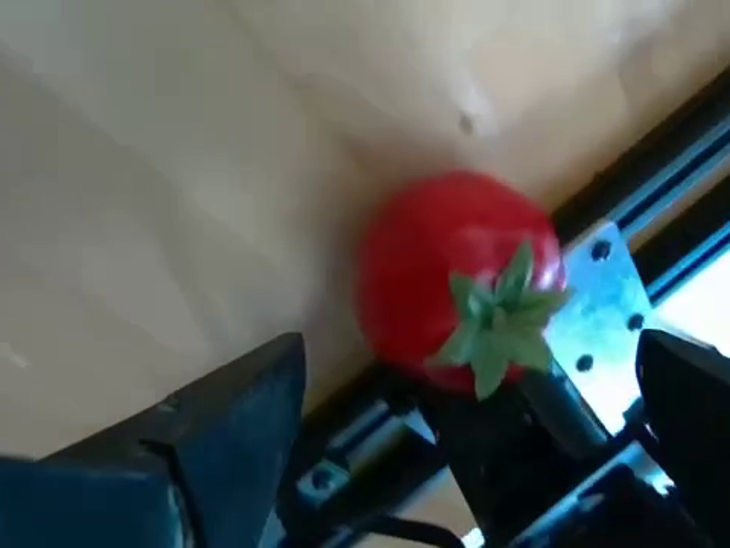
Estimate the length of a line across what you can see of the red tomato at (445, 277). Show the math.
Actual size ≈ 6.9 cm
Opposite edges: (377, 355), (519, 194)
Size in pixels = √((519 - 377)² + (355 - 194)²) = 215 px
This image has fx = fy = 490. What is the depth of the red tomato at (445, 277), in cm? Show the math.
Distance from the camera = focal length × actual size / size in pixels = 490 × 6.9 / 215 = 15.7 cm
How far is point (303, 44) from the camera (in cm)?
14.3
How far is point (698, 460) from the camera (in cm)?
8.5
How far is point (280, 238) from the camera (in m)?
0.172
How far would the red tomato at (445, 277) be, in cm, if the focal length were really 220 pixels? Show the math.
Distance from the camera = focal length × actual size / size in pixels = 220 × 6.9 / 215 = 7.1 cm
